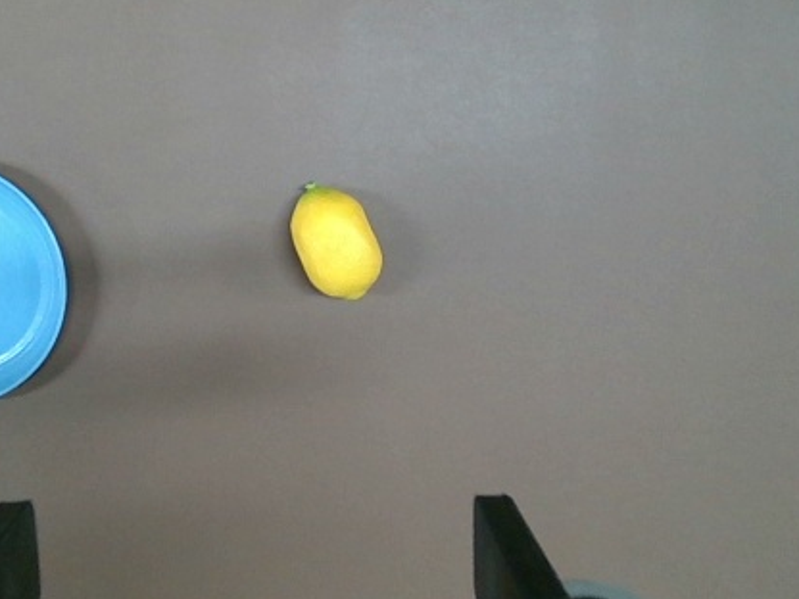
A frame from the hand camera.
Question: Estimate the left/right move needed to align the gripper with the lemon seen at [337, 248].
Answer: Roughly 3.6 centimetres right.

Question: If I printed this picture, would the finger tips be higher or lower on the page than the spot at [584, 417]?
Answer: The finger tips are lower in the picture.

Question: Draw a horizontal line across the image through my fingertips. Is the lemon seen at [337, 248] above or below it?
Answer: The lemon seen at [337, 248] appears above the fingertips in the image.

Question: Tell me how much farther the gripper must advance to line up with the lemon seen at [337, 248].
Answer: 36.8 centimetres along the approach axis.

